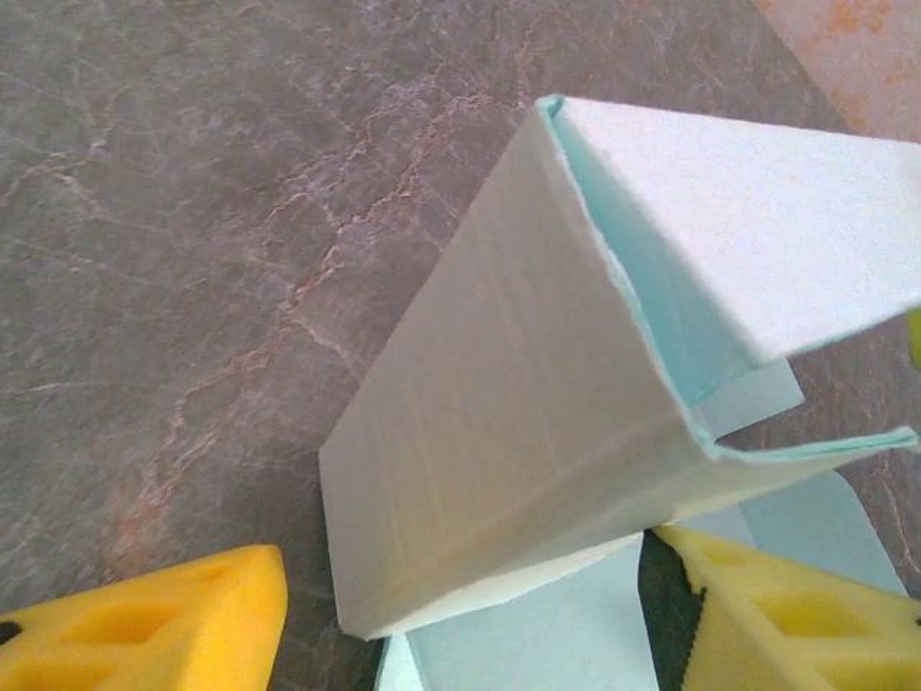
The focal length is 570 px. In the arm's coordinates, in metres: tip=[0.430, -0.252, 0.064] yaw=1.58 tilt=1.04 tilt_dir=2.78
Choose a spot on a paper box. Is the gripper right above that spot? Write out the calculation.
Paper box: at (625, 291)
Where the gripper would land: (460, 556)
Gap right in the image: about -0.012 m (as if seen from straight overhead; perspective puts the point's pixel right of the landing spot)
Gap up in the image: about 0.018 m
Image right, in the arm's axes = (cos(yaw), sin(yaw)) = (cos(1.58), sin(1.58)) = (-0.009, 1.000)
Image up, in the arm's axes = (-sin(yaw), cos(yaw)) = (-1.000, -0.009)
Move = gap right * image right + gap up * image up = -0.012 * (-0.009, 1.000) + 0.018 * (-1.000, -0.009) = (-0.018, -0.012) m
Goal = tip + move = (0.430, -0.252) + (-0.018, -0.012) = (0.412, -0.264) m
Distance to move = sqrt((-0.018)^2 + (-0.012)^2) = 0.022 m
Lined up (within 0.02 m)? 0.022 >= 0.02, so no
